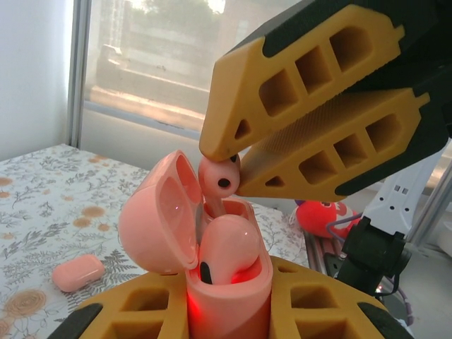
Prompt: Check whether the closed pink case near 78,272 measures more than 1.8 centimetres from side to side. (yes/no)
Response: Yes

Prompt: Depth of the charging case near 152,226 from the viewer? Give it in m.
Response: 0.057 metres

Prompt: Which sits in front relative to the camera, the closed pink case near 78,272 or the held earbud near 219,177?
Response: The held earbud

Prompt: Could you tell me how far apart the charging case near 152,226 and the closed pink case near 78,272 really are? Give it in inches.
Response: 14.6 inches

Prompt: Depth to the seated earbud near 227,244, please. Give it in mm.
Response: 65 millimetres

